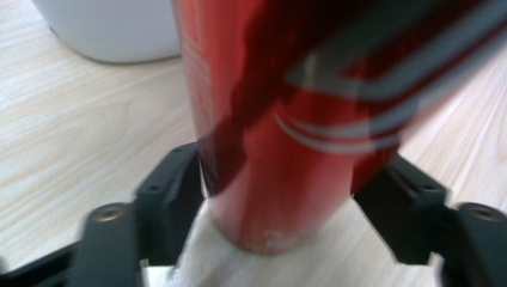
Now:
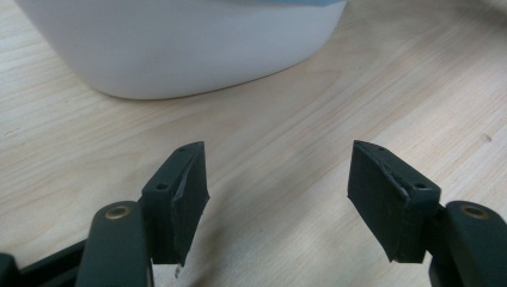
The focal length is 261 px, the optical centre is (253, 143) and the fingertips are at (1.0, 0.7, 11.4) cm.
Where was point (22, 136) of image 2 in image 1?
[24, 97]
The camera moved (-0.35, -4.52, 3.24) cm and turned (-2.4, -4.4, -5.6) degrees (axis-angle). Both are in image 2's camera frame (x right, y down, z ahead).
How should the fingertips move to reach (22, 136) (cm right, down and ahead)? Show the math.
Same point in image 1: (24, 97)
Lens distortion: small
With the camera's turn undone = (24, 97) rotated by (2.4, 4.4, 5.6) degrees = (61, 69)
Shift in y = 69 - 136 = -67 px
Pixels from centre = 69 - 143 = -74 px
Depth = (focal length · move down - pixels from centre · move ahead) / shift = (261 · (-4.52) - (-74) · 3.24) / (-67) = (-1179.72 - (-239.76)) / (-67) = -939.96 / (-67) = 14.0 cm
Right of the camera ≈ -12.6 cm
Down from the camera ≈ -0.4 cm
From the fingertips = (right, down, depth) - fingertips = (-12.6, -0.4, 14.0) - (1.0, 0.7, 11.4) = (-13.6, -1.1, 2.6) cm
Between the fingers? no
